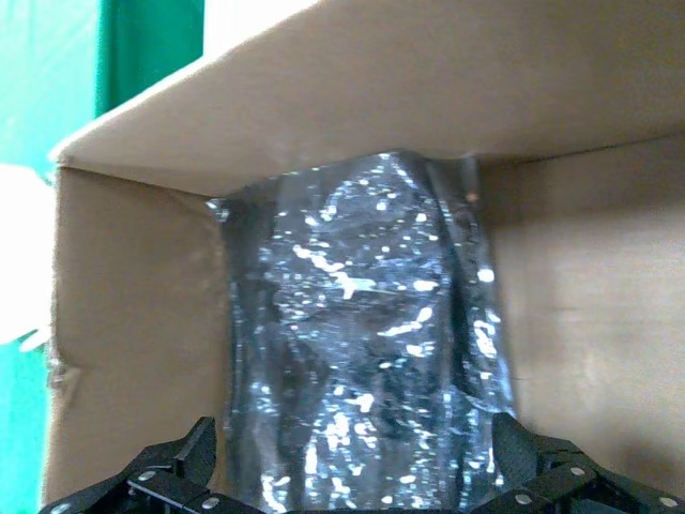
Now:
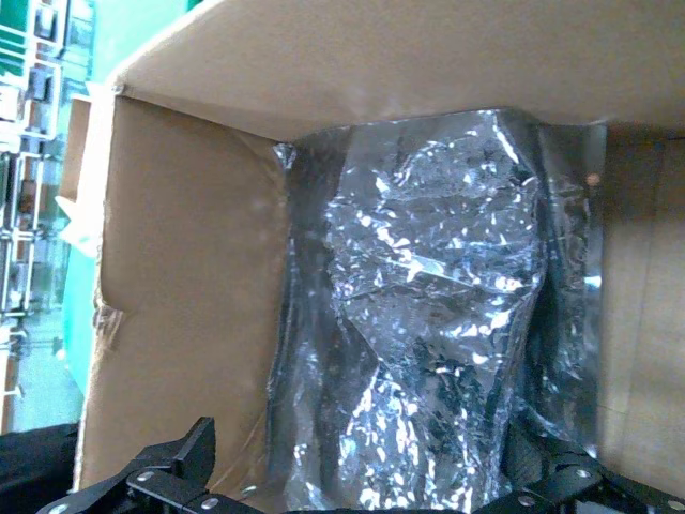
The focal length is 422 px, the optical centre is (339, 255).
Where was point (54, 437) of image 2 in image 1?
out of view
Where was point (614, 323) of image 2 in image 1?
[510, 309]
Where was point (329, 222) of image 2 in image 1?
[264, 263]
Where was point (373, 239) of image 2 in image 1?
[310, 268]
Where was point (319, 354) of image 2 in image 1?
[272, 386]
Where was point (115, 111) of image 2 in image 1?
[60, 181]
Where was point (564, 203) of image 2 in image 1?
[455, 218]
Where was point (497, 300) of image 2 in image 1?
[420, 300]
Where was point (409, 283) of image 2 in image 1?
[347, 299]
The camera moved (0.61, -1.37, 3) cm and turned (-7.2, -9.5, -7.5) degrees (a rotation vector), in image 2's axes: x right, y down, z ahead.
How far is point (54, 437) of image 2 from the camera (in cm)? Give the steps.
Same point in image 1: out of view, so can't triangulate
Depth by eye ≈ 120.4 cm
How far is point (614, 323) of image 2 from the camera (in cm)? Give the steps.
Same point in image 1: (510, 309)
Lens distortion: small
With the camera's turn undone = (510, 309) rotated by (7.2, 9.5, 7.5) degrees = (589, 286)
Disparity in y = 286 - 323 = -37 px
Pixels from centre = 286 - 255 = 31 px
Depth = (focal length × move down - pixels from centre × move ahead) / disparity = (422 × (-1.37) - 31 × 3) / (-37) = (-578.14 - 93) / (-37) = -671.14 / (-37) = 18.1 cm
